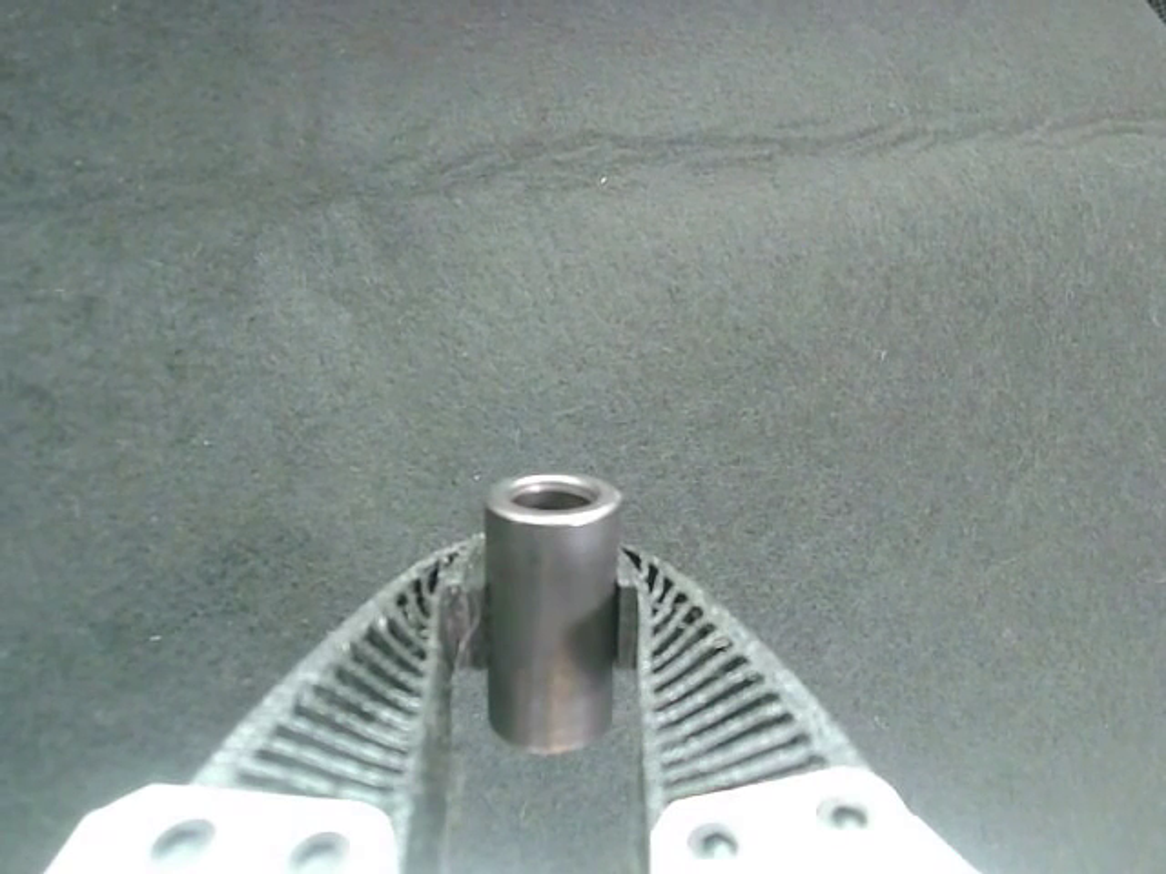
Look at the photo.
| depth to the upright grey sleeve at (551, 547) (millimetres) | 113 |
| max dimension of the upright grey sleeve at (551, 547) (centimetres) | 4 |
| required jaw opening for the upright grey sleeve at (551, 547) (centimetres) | 2 |
